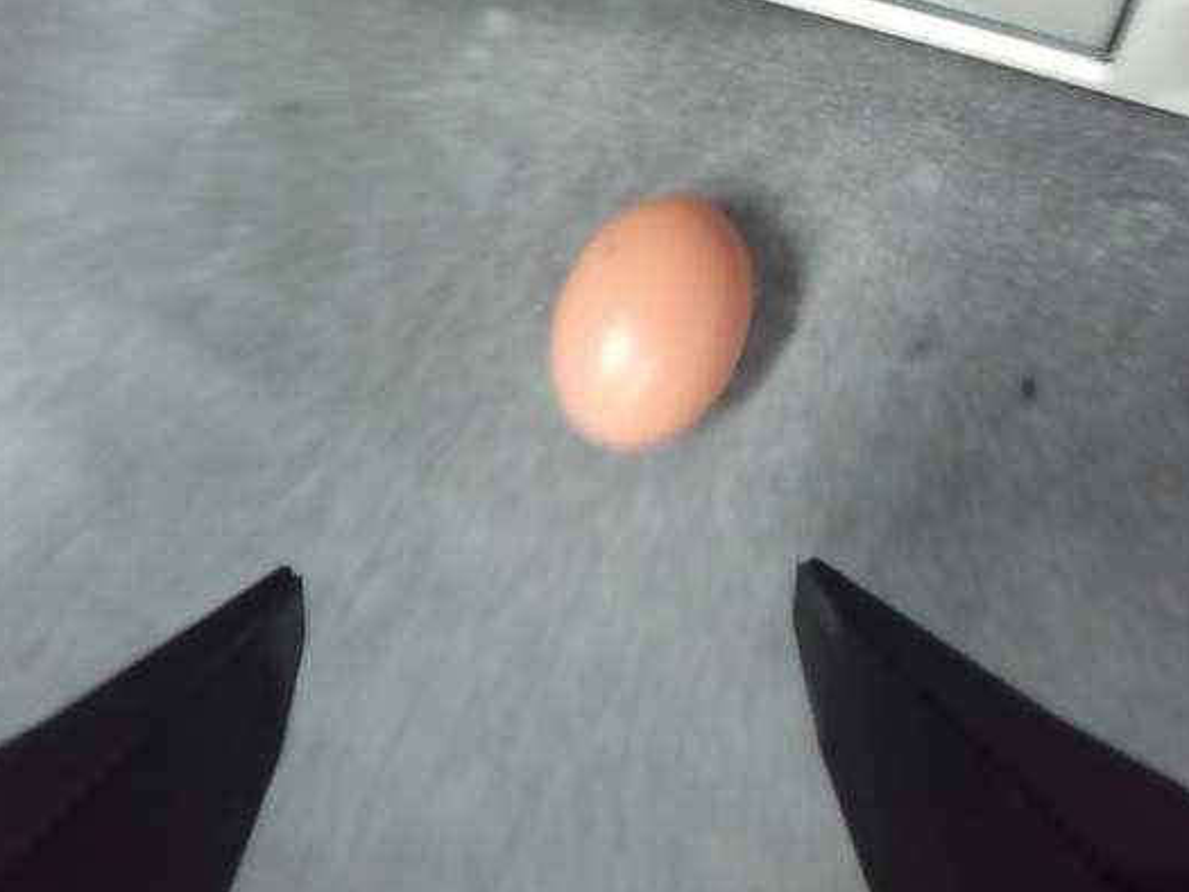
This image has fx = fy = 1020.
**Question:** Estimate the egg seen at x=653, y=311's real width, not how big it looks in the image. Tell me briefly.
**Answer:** Maybe 4.2 cm.

